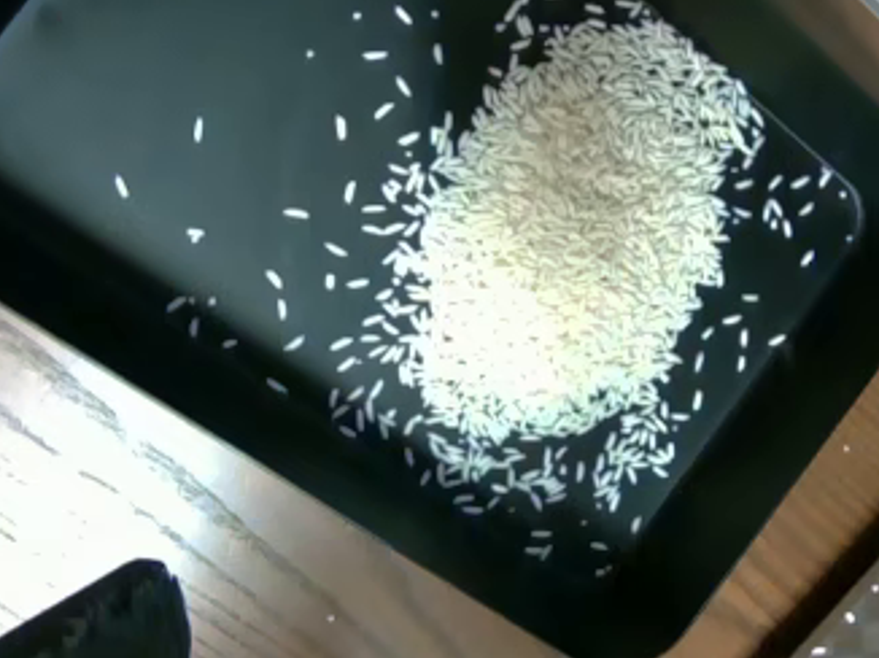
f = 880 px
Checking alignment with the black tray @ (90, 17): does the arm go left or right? Hmm, left.
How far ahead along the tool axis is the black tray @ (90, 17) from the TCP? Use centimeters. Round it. It's 18 centimeters.
